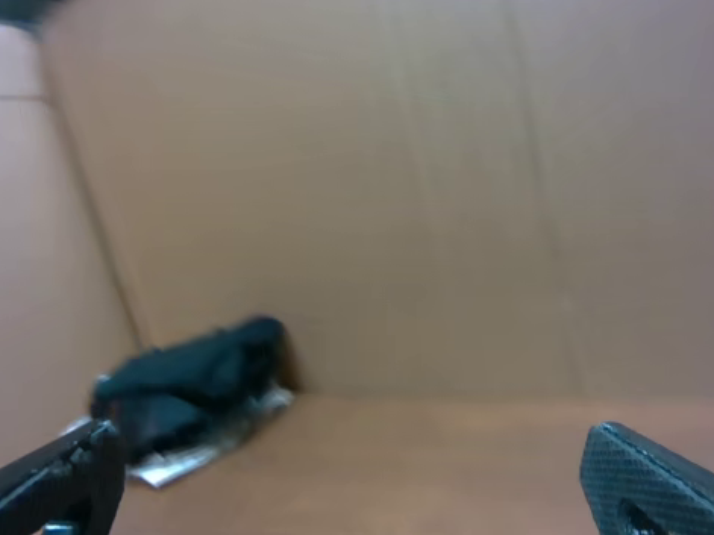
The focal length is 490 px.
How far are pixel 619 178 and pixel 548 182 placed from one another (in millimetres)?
73

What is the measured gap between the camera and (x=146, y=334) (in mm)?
1037

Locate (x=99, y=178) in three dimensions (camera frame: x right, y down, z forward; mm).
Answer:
(-515, -179, 972)

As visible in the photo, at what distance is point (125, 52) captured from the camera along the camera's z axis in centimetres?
84.3

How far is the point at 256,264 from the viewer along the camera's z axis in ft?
2.70

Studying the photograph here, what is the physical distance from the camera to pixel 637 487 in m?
0.08

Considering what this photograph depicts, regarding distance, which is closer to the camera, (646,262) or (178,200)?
(646,262)

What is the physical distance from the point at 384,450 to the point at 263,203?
1.368 ft

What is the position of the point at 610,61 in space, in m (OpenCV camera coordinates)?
(0.264, -0.215, 0.511)

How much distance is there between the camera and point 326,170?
0.71 meters

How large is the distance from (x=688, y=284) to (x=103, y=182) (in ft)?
3.23

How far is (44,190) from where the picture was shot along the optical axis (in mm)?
922

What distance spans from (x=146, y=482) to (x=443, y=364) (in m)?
0.43

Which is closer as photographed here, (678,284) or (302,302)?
(678,284)

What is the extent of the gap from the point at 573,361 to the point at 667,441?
0.460 feet

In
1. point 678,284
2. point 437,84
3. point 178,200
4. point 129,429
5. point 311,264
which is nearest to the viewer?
point 678,284

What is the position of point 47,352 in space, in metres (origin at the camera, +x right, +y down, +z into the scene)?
(-0.576, 0.158, 0.905)

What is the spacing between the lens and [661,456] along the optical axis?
75 millimetres

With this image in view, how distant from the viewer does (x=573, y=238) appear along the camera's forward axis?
0.57 meters

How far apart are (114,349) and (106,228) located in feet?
0.83

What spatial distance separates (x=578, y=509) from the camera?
42.6cm

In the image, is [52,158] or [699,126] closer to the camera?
[699,126]

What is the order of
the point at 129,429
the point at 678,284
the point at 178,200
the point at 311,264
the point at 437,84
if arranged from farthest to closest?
the point at 178,200 → the point at 311,264 → the point at 129,429 → the point at 437,84 → the point at 678,284
